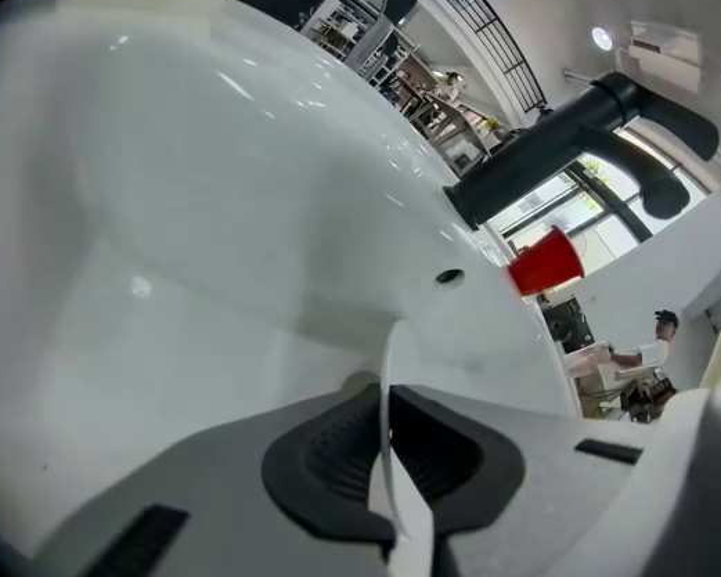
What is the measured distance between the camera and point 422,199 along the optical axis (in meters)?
0.117

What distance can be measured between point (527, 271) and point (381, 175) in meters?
0.210

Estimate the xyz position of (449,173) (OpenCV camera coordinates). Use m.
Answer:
(0.079, -0.105, 0.164)

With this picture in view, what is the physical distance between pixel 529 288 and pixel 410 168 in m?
0.203

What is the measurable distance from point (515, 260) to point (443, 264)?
0.153 meters

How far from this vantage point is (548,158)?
9.4 centimetres

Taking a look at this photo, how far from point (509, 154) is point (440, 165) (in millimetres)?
62

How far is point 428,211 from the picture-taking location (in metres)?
0.119

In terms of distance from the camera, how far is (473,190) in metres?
0.131

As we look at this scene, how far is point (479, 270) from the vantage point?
0.145 m

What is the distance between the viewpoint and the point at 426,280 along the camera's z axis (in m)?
0.144

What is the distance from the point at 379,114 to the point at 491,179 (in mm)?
92

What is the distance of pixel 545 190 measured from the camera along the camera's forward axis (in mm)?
3146

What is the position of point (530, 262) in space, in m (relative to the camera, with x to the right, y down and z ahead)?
(0.196, -0.030, 0.195)

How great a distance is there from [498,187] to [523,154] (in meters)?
0.030

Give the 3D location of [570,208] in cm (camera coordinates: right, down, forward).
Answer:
(398.8, -155.4, 269.9)

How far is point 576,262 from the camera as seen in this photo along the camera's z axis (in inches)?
6.05

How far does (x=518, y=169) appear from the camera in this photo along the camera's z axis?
10.9 centimetres
